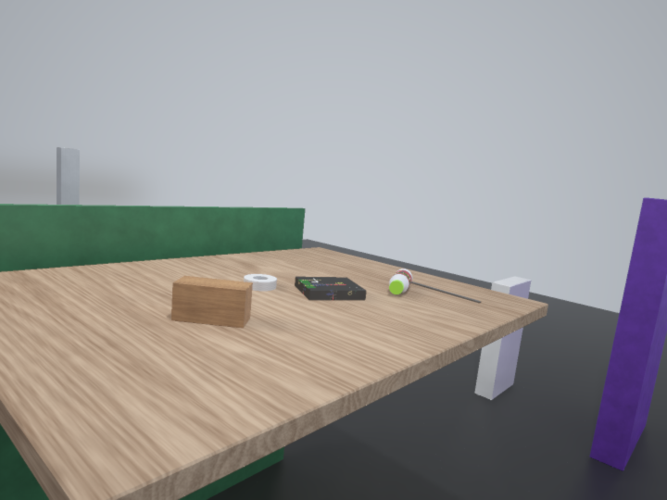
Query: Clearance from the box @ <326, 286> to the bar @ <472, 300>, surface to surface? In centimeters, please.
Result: Approximately 18.5 cm.
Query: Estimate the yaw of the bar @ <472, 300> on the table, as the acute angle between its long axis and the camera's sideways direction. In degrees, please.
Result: Approximately 46°.
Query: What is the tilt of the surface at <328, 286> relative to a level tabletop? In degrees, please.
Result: Approximately 2°.
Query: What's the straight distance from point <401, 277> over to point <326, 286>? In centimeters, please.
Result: Approximately 17.9 cm.
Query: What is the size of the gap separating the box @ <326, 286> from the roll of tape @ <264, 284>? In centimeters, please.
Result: Approximately 4.3 cm.
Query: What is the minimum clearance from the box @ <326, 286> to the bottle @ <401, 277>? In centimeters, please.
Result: Approximately 6.7 cm.
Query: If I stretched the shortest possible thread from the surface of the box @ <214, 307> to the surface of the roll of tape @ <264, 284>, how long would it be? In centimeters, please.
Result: Approximately 17.4 cm.
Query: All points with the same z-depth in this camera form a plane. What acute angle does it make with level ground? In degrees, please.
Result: Approximately 81°.
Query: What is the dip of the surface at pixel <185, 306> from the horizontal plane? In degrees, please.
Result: Approximately 90°.
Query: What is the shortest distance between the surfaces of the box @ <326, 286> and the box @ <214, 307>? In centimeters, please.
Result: Approximately 16.6 cm.
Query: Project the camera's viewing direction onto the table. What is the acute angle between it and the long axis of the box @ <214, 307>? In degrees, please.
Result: Approximately 89°.
